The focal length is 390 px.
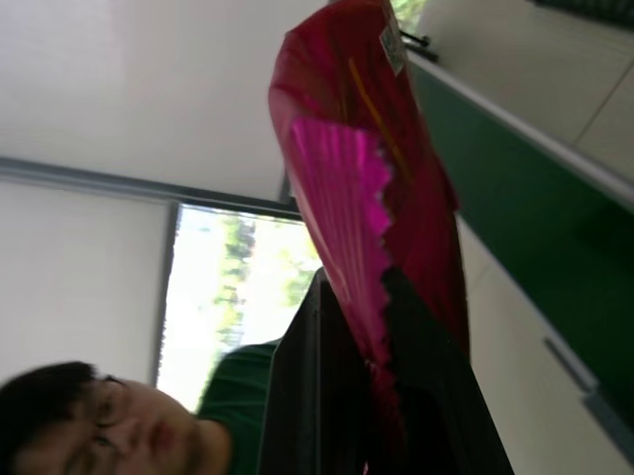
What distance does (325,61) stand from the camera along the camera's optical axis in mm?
94

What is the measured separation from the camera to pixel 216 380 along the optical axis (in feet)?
2.702

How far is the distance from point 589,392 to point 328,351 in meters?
0.192

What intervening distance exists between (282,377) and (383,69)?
3.44 inches

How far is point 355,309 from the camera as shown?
6.7 cm

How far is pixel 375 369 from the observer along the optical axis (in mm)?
63

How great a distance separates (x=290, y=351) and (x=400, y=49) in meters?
0.102

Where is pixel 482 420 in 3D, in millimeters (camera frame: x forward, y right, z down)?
(61, 26, 29)

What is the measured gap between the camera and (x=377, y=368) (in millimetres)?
63

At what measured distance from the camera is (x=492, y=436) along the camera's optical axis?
0.060m

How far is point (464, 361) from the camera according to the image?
0.065 metres

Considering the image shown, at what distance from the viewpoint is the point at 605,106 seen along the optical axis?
29.9 cm

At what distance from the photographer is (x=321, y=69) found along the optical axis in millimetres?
92

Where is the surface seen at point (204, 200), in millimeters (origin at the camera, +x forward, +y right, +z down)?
(1038, -299, -102)

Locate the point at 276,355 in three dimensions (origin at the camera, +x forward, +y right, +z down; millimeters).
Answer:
(65, -7, 20)

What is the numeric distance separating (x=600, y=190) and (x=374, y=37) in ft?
0.509

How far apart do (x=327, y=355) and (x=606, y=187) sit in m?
0.197

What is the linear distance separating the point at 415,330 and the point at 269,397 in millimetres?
26
